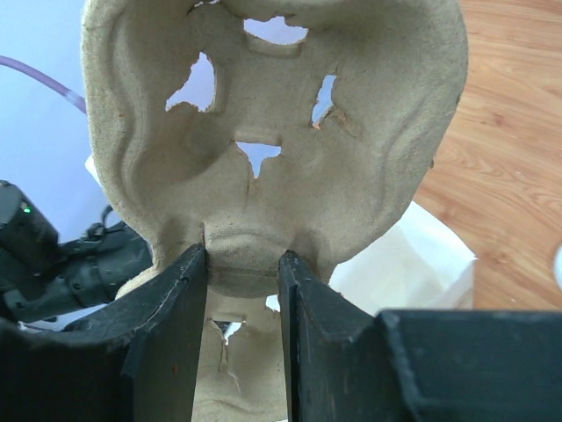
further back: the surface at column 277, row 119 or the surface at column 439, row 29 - The surface at column 277, row 119.
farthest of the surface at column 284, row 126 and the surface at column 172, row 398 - The surface at column 284, row 126.
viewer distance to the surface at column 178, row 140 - 0.132 meters.
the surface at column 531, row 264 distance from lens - 0.495 meters.
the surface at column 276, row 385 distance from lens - 0.193 meters.
